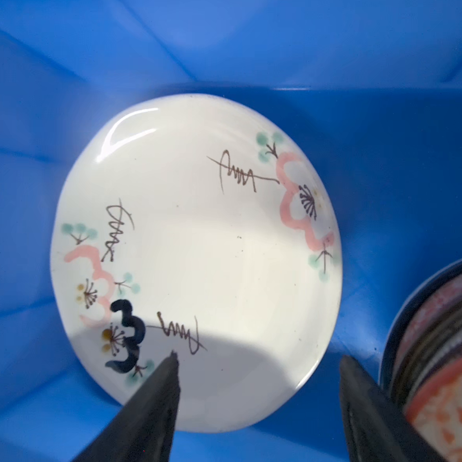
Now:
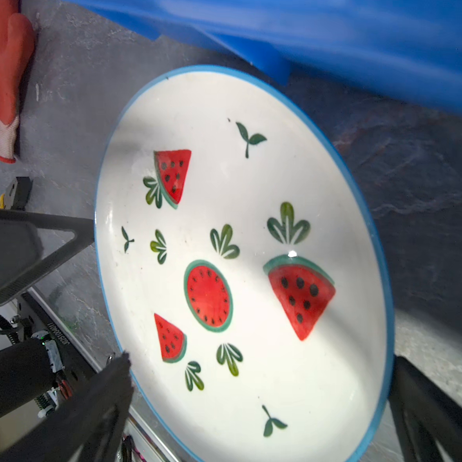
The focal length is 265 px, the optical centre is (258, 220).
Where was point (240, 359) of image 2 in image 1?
out of view
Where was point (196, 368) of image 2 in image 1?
out of view
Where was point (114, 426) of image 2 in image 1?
on the gripper
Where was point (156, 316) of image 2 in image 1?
out of view
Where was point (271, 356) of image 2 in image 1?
out of view
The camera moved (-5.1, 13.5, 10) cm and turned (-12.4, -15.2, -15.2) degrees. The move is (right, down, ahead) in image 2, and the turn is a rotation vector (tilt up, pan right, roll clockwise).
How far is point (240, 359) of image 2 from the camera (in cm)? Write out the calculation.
Match in image 1: out of view, so can't triangulate
Estimated depth ≈ 14.6 cm
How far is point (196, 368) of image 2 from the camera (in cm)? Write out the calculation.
Match in image 1: out of view, so can't triangulate
Estimated depth ≈ 16.8 cm
